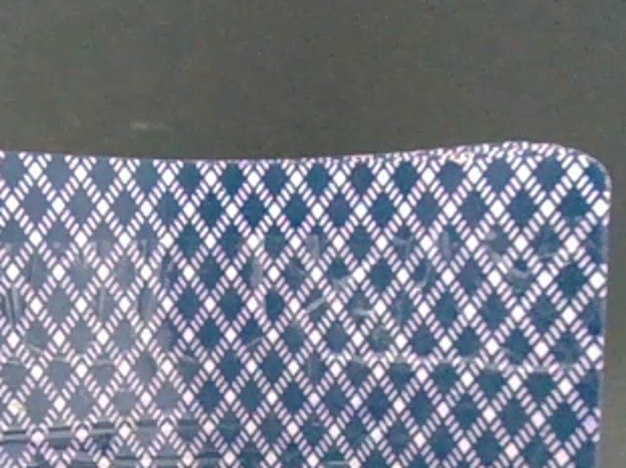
Q: distance between the spot at pixel column 217, row 317 and the spot at pixel column 162, row 291, in millimetres?
about 6 mm
Given the spot at pixel column 505, row 29 and the spot at pixel column 225, row 337, return the one closer to the camera.
the spot at pixel column 225, row 337
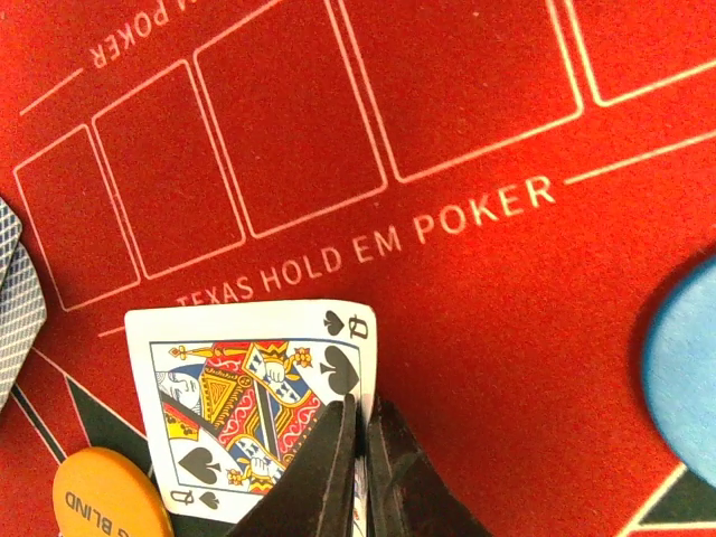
Q: distance between the spot at pixel column 478, row 137 and the spot at pixel column 429, row 436, in millimetres?
about 63 mm
Given the spot at pixel column 78, row 68 and the spot at pixel column 462, row 158, return the one closer to the camera.
the spot at pixel column 462, row 158
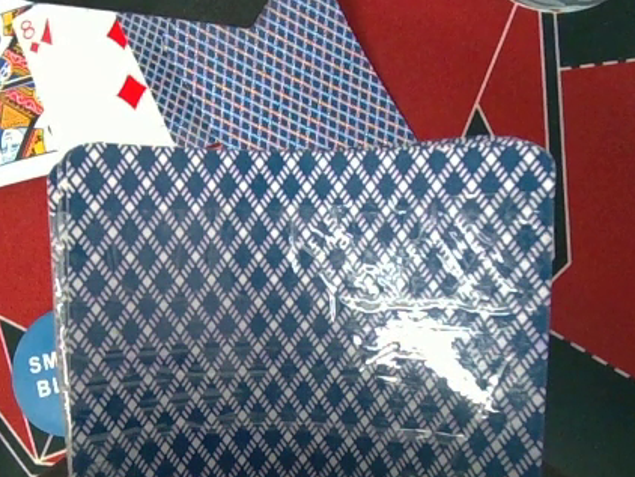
Q: distance between the spot at pixel column 518, row 56 and the spot at pixel column 15, row 236, in millimetres?
about 204 mm
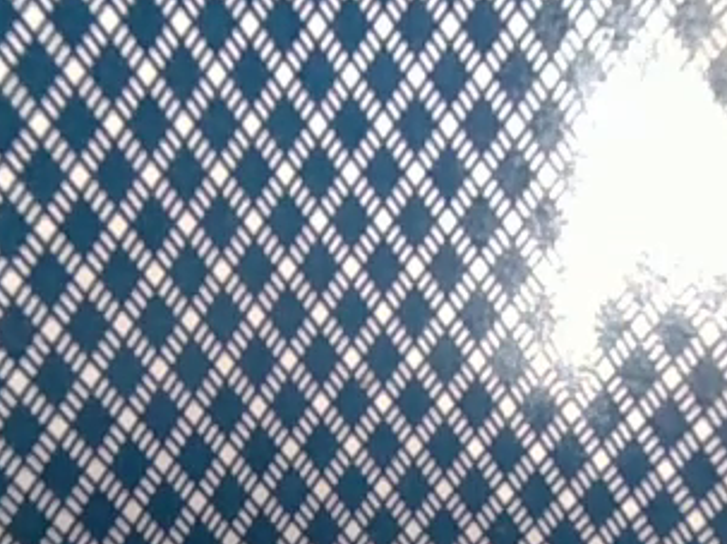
Q: distance between the spot at pixel column 373, row 533 and the spot at pixel column 97, row 540, in millimetres?
about 18 mm
